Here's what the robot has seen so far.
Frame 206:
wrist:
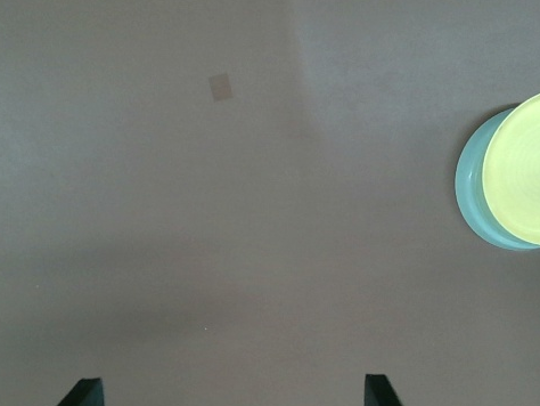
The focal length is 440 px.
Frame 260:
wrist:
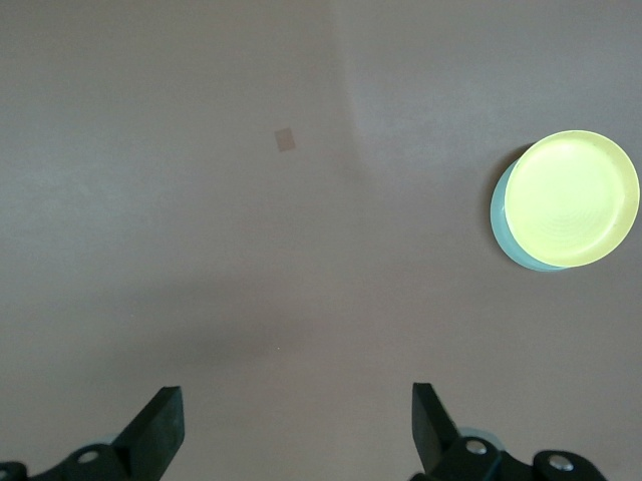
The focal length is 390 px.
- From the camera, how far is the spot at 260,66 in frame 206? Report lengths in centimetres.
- 53.6 cm.
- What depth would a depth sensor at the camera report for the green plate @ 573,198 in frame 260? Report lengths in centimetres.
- 54.0 cm.
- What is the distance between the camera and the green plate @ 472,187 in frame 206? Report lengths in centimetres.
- 52.6 cm.
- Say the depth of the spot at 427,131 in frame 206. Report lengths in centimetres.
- 54.9 cm.
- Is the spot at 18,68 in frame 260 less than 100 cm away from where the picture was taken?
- Yes.
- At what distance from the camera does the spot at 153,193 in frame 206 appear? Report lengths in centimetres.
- 55.0 cm.
